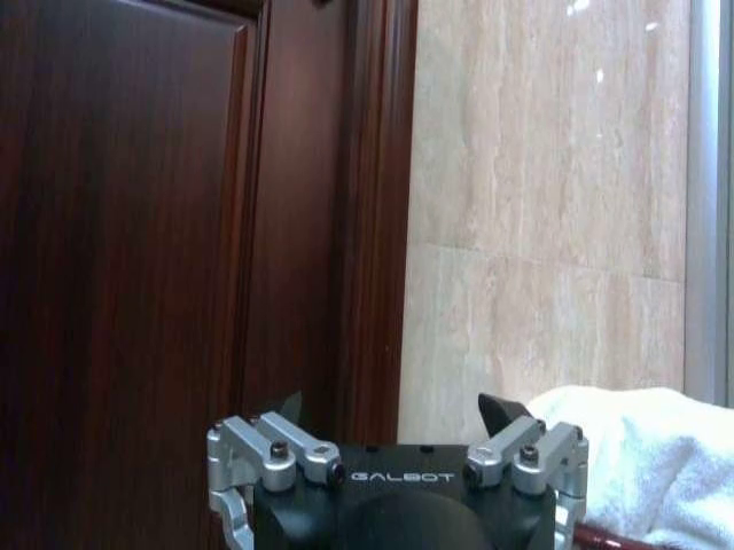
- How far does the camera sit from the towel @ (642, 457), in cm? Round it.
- About 31 cm.
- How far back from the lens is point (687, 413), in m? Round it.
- About 0.31 m.
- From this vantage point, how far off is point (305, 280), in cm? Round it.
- About 54 cm.
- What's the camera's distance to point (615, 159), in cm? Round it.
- About 58 cm.
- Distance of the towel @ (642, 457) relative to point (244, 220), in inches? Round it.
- About 19 in.
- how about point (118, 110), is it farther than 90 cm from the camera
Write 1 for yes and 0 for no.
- 0
